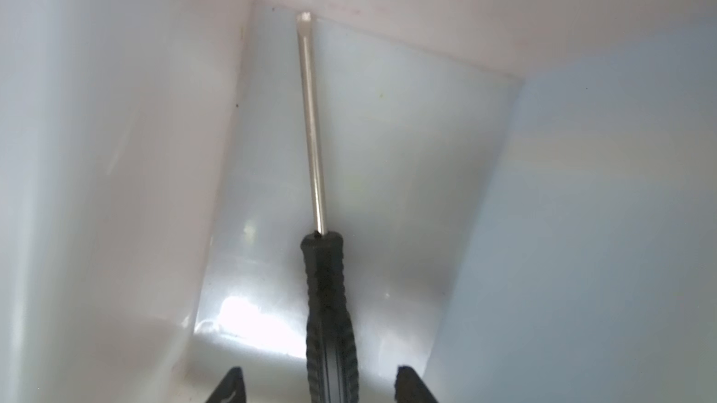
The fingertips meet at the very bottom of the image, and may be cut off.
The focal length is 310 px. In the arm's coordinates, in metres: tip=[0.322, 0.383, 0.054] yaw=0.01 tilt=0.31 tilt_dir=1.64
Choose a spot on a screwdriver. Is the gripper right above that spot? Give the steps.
Screwdriver: pixel (332, 363)
Going straight down, the gripper lands at: (320, 339)
Gap right in the image ≈ 0.005 m
Gap up in the image ≈ -0.009 m
Image right, in the arm's axes = (cos(yaw), sin(yaw)) = (cos(0.01), sin(0.01)) = (1.000, 0.010)
Image up, in the arm's axes = (-sin(yaw), cos(yaw)) = (-0.010, 1.000)
Move = gap right * image right + gap up * image up = 0.005 * (1.000, 0.010) + (-0.009) * (-0.010, 1.000) = (0.005, -0.009) m
New position = tip + move = (0.322, 0.383) + (0.005, -0.009) = (0.327, 0.374) m
Length of the move = sqrt(0.005^2 + (-0.009)^2) = 0.010 m
Lined up (within 0.02 m)? 0.010 < 0.02, so yes
